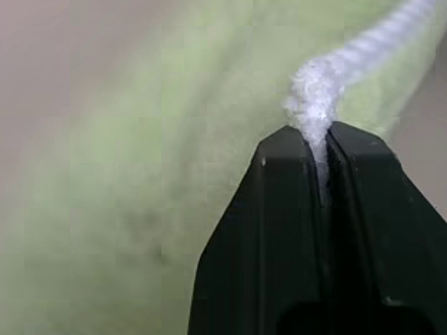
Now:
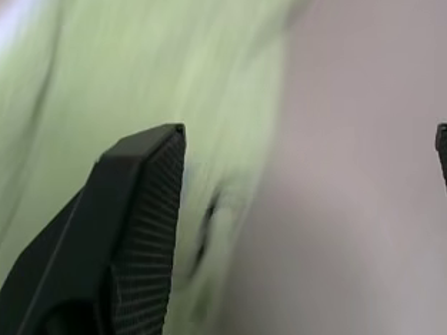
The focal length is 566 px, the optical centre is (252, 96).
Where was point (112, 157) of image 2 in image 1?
on the gripper
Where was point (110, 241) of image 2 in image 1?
on the gripper
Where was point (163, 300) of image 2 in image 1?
on the gripper
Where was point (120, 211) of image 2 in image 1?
on the gripper
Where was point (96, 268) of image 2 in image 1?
on the gripper
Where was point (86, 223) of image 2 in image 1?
on the gripper
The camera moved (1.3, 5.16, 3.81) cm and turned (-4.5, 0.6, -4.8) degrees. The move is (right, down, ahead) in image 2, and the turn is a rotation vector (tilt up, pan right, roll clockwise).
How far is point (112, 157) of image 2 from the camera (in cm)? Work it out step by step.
In image 1: it moves with the camera, so can't triangulate
Depth by eye ~ 7.9 cm
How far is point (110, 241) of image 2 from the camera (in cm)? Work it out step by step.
In image 1: it moves with the camera, so can't triangulate
Depth by eye ~ 6.5 cm
